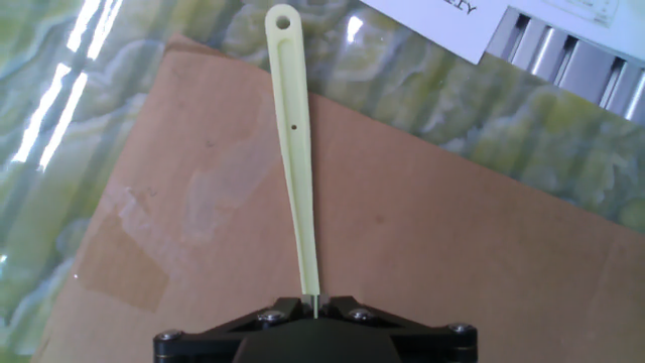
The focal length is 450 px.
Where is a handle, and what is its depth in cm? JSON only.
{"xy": [283, 23], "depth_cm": 31.7}
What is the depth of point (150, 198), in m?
0.313
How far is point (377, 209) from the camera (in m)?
0.322
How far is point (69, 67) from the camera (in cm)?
31.8
